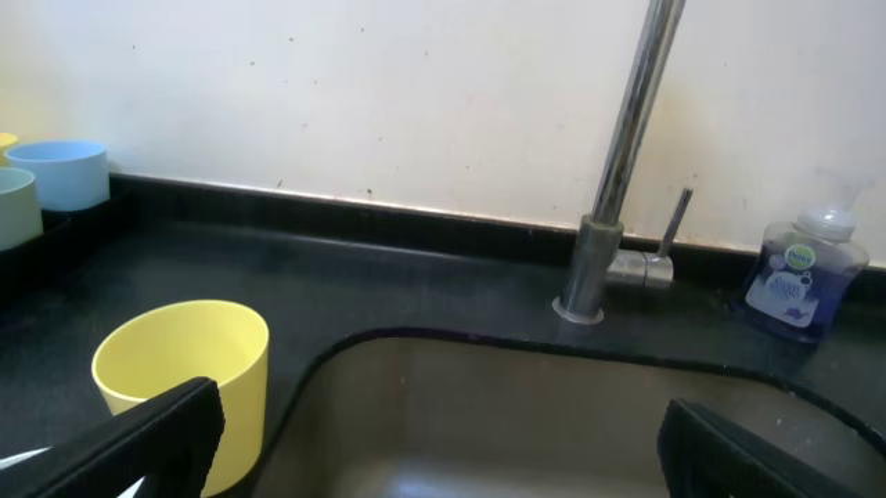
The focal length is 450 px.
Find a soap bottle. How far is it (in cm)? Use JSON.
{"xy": [810, 262], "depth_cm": 42.1}
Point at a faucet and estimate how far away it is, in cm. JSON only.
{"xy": [604, 264], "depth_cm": 40.1}
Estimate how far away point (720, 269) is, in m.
0.512
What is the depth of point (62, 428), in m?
0.276
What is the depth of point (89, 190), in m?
0.451
